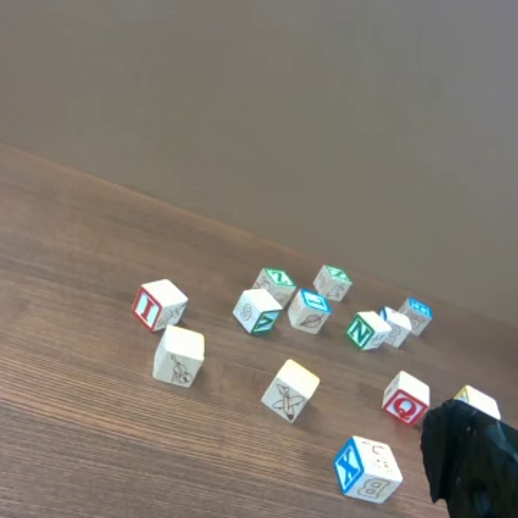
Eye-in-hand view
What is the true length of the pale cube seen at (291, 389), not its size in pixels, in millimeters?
It's about 42 millimeters long.
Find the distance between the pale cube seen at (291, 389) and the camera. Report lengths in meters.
0.357 meters.
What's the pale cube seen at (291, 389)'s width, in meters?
Something like 0.030 meters.
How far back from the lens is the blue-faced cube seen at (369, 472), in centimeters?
Approximately 31.1 centimeters.
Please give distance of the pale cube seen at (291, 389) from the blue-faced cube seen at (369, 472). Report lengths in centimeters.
Roughly 7.7 centimeters in a straight line.
